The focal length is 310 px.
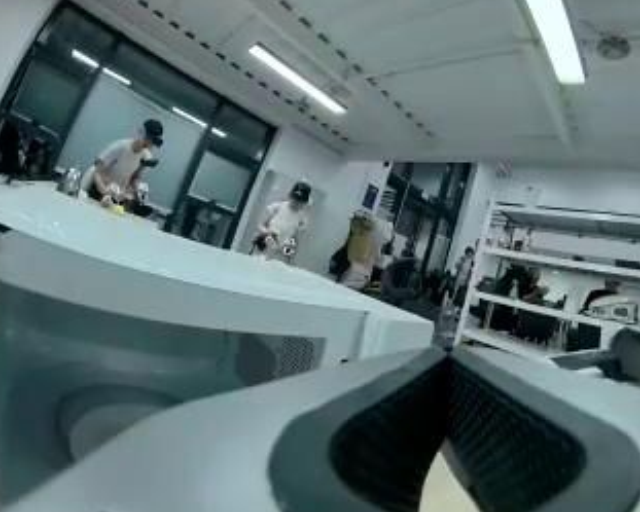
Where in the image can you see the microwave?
[159, 295]

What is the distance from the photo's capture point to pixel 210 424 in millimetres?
71

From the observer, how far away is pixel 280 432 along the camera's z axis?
0.067m

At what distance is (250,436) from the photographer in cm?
6.6

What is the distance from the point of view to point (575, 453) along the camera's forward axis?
44 mm
